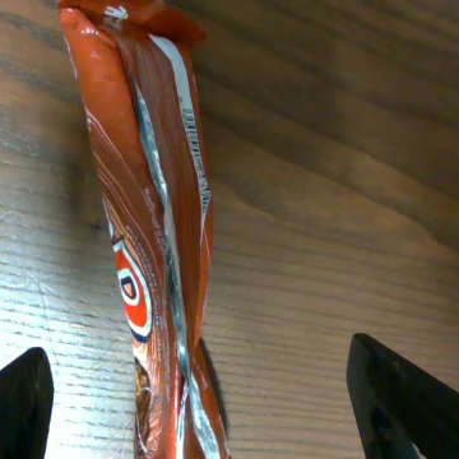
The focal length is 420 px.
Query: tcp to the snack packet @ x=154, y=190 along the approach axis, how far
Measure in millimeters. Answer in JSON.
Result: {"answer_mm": 26}
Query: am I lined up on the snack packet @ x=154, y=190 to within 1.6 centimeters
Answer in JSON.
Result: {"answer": false}
